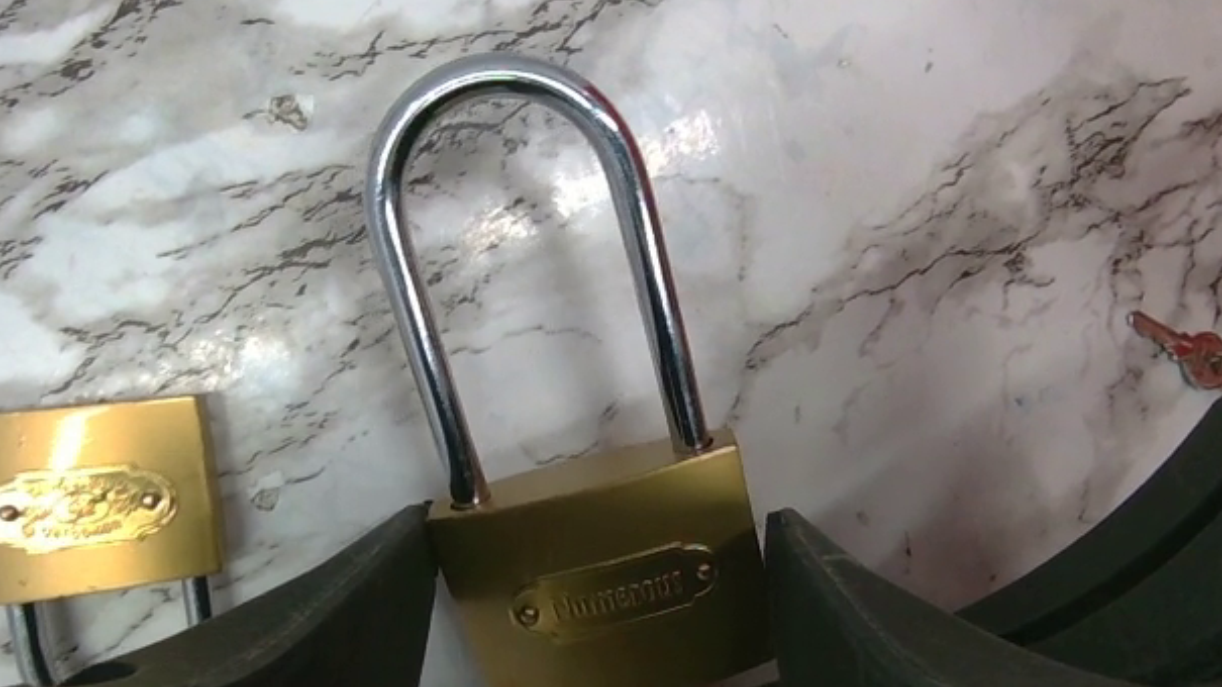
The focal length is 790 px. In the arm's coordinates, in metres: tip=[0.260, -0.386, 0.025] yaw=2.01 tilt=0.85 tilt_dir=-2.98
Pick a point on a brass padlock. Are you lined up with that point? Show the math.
Brass padlock: at (604, 572)
Going straight down, the gripper lands at: (601, 529)
Error right in the picture ≈ -0.003 m
Error up in the picture ≈ -0.005 m
Picture right, in the arm's axes = (cos(yaw), sin(yaw)) = (cos(2.01), sin(2.01)) = (-0.425, 0.905)
Picture up, in the arm's axes = (-sin(yaw), cos(yaw)) = (-0.905, -0.425)
Move = error right × picture right + error up × picture up = -0.003 × (-0.425, 0.905) + (-0.005) × (-0.905, -0.425) = (0.006, -0.001) m
New position = tip + move = (0.260, -0.386) + (0.006, -0.001) = (0.266, -0.387) m
Distance to move = √(0.006² + (-0.001)²) = 0.006 m
Lined up (within 0.02 m)? 0.006 < 0.02, so yes
